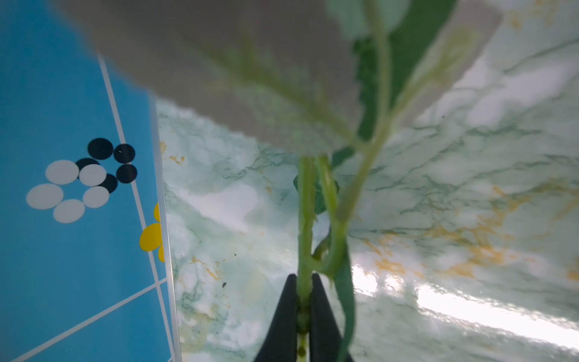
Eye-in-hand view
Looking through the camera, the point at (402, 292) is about 10 cm away.
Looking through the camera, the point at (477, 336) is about 9 cm away.
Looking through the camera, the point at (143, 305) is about 19 cm away.
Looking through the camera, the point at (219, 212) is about 14 cm away.
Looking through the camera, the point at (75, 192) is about 16 cm away.
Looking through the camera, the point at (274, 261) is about 13 cm away.
